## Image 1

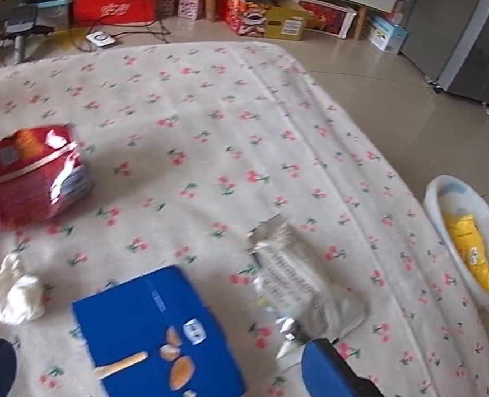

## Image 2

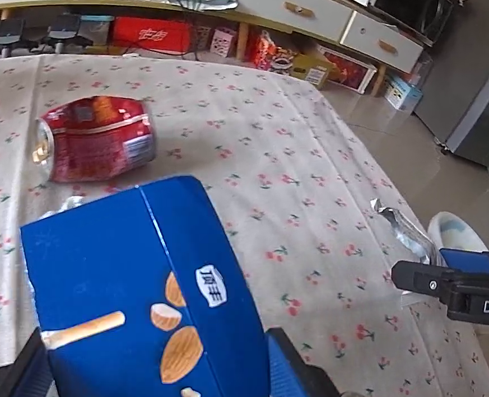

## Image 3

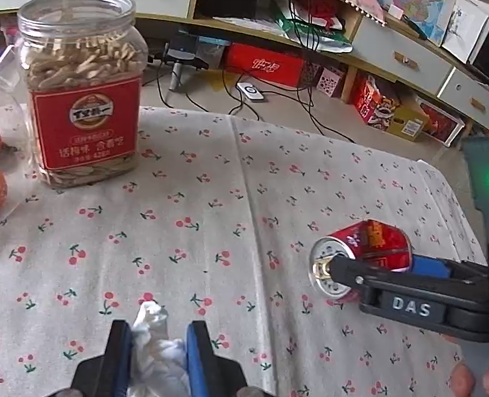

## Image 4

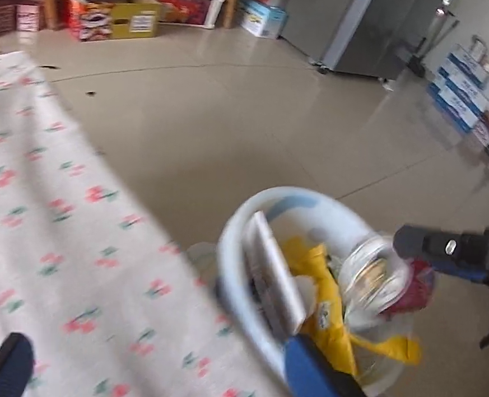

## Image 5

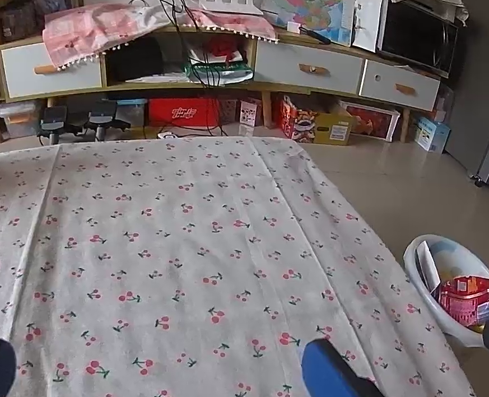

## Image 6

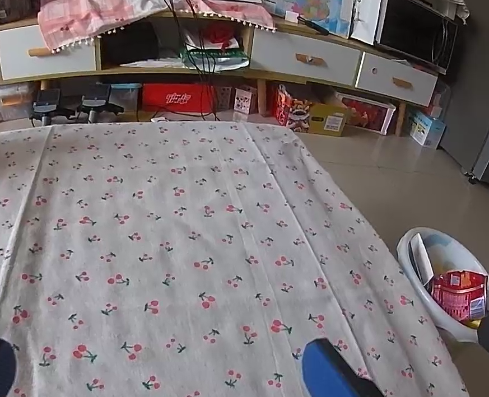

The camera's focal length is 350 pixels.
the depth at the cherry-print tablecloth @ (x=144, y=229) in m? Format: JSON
{"result_m": 0.329}

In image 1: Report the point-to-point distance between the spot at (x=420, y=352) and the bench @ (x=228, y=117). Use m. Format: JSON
{"result_m": 0.260}

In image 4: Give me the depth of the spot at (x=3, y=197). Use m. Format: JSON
{"result_m": 0.171}

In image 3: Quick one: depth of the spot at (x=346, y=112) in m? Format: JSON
{"result_m": 1.264}

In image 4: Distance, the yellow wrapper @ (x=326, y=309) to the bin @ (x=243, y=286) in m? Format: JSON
{"result_m": 0.085}

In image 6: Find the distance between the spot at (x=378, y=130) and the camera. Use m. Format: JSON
{"result_m": 1.594}

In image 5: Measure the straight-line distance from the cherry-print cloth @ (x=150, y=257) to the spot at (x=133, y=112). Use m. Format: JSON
{"result_m": 1.048}

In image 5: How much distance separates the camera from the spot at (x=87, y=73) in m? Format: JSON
{"result_m": 1.071}

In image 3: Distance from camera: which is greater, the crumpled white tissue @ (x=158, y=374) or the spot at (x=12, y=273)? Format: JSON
{"result": "spot at (x=12, y=273)"}

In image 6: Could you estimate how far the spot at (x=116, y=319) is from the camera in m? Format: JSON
{"result_m": 0.243}

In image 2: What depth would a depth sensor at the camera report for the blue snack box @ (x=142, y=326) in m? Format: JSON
{"result_m": 0.092}

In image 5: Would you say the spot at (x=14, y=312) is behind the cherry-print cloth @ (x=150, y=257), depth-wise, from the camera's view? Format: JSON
{"result": false}

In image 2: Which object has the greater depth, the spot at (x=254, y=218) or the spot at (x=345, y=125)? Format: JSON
{"result": "spot at (x=345, y=125)"}

